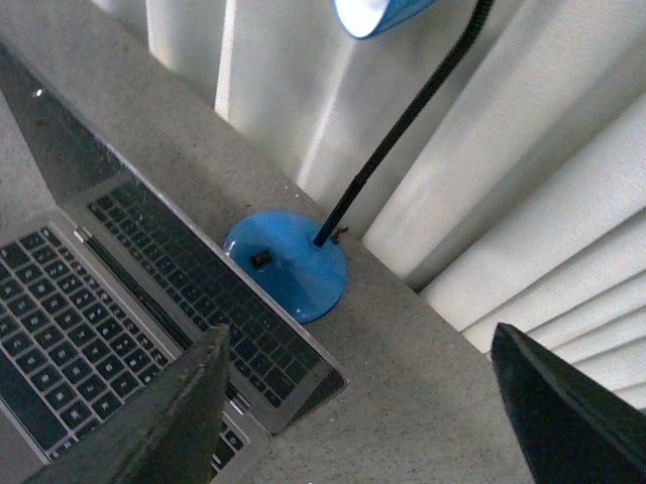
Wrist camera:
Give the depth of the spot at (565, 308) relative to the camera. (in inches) about 13.8 inches
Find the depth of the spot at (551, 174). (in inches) about 13.0 inches
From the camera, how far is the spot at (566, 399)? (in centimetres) about 7.5 centimetres
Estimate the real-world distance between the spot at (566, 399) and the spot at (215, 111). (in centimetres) about 55.4 centimetres
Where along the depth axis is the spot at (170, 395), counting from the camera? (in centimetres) about 7.1 centimetres
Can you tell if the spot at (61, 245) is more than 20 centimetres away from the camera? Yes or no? yes
